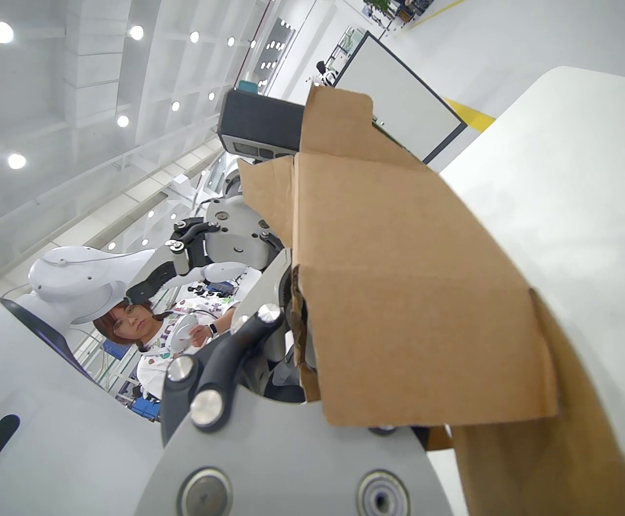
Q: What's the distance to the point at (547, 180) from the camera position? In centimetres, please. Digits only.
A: 23.7
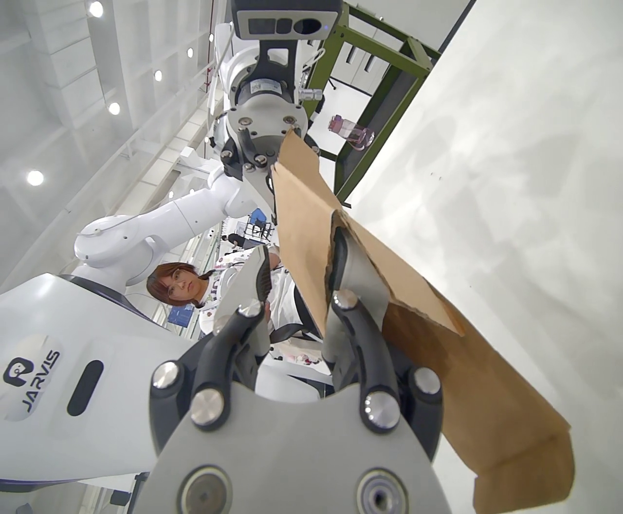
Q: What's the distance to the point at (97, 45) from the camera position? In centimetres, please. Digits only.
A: 324.0
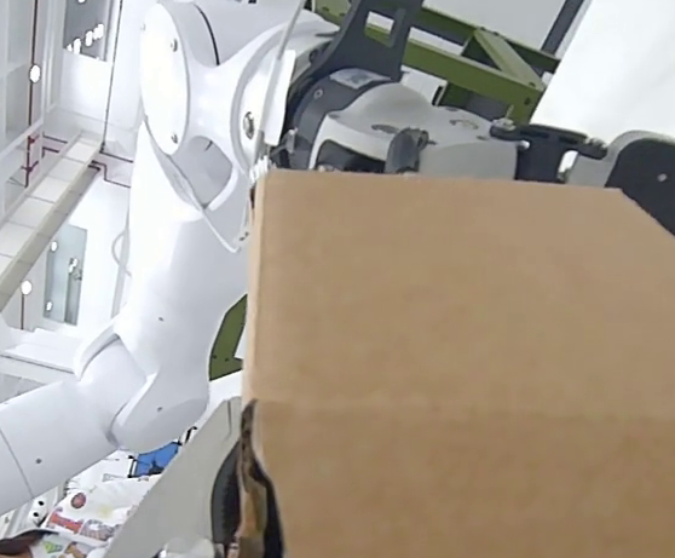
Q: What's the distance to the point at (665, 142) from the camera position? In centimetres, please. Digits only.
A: 22.1
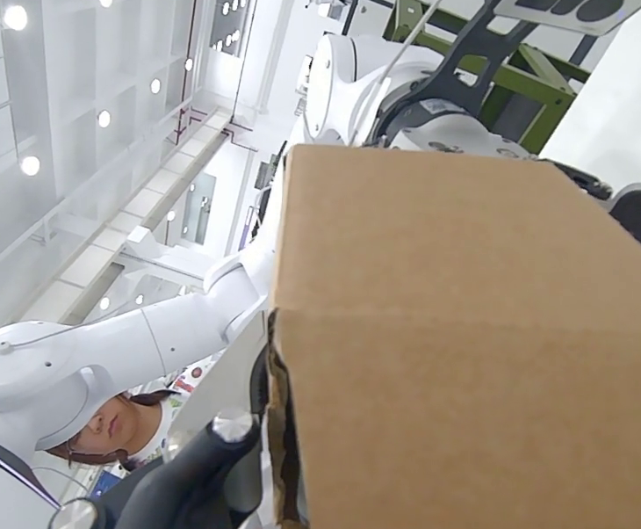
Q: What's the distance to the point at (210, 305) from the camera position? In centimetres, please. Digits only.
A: 50.9
